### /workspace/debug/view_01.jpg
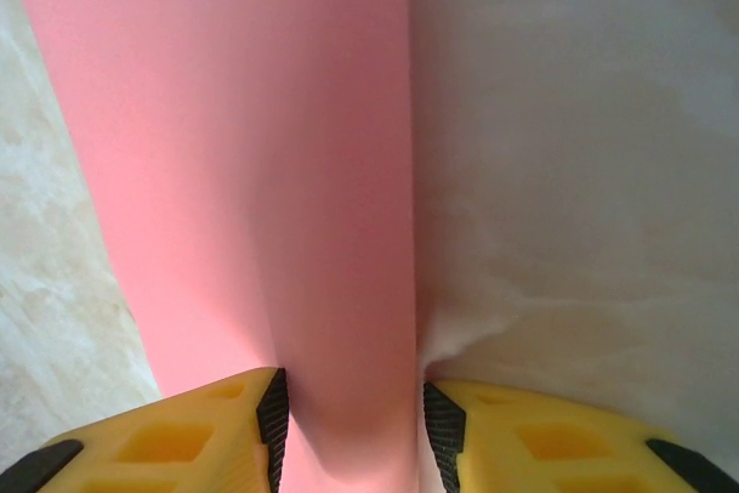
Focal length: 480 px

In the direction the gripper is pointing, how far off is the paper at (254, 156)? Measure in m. 0.009
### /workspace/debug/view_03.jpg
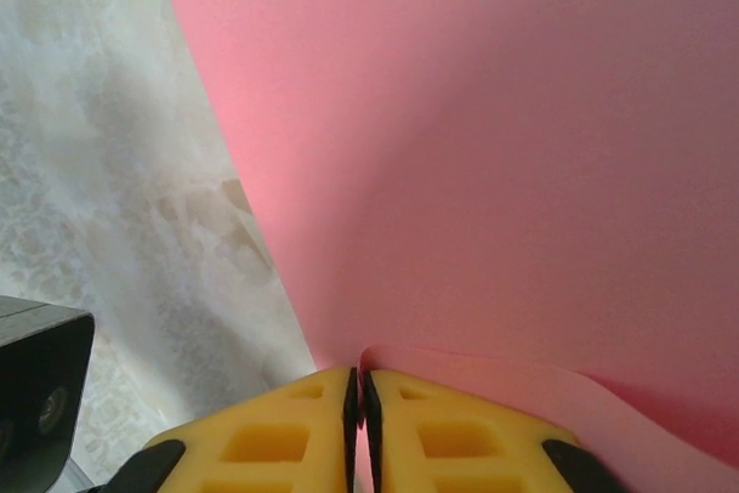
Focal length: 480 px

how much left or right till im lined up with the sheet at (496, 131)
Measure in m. right: 0.015
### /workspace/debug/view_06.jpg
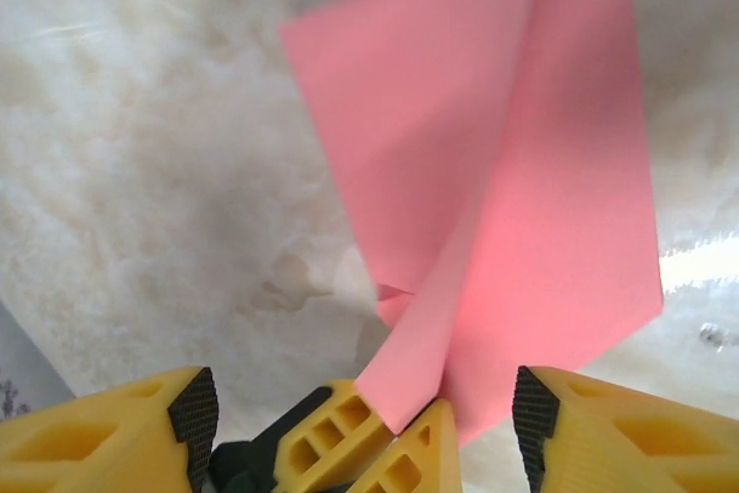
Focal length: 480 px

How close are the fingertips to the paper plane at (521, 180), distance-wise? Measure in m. 0.076
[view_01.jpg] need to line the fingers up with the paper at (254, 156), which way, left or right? left
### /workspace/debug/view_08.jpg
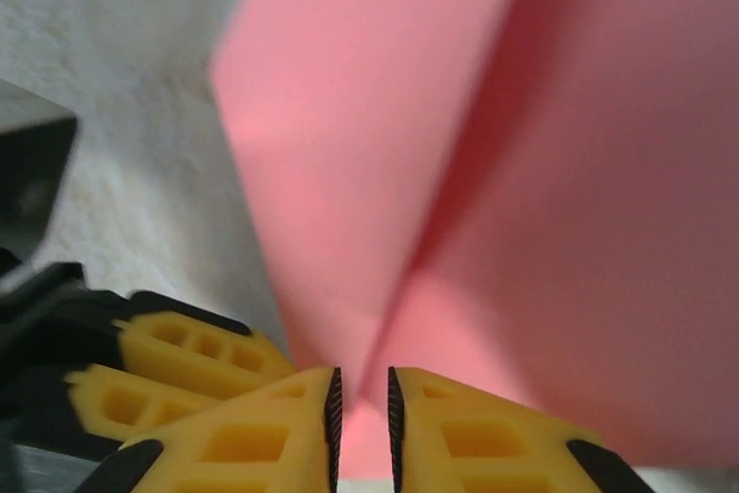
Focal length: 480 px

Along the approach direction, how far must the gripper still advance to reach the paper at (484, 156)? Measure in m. 0.023
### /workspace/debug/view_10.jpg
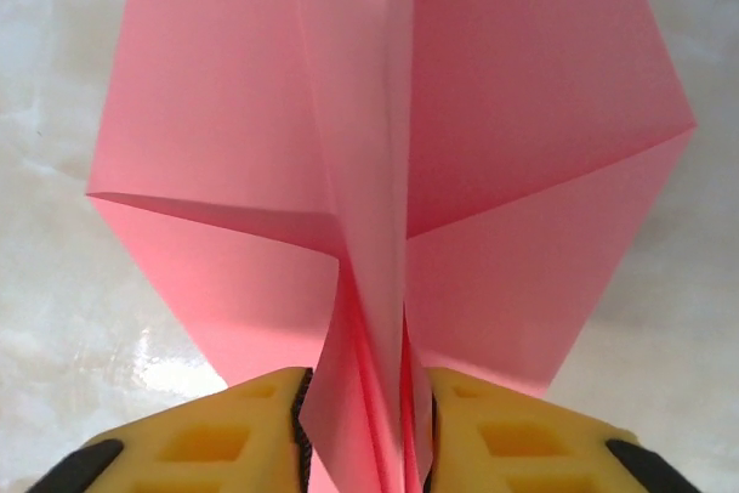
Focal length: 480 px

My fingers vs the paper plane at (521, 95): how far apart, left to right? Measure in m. right: 0.033
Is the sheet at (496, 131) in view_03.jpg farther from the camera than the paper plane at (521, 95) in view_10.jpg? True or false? False
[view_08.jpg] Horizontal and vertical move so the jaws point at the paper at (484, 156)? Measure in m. right: 0.024 and up: 0.040
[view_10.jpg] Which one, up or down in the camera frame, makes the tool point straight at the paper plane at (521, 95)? up
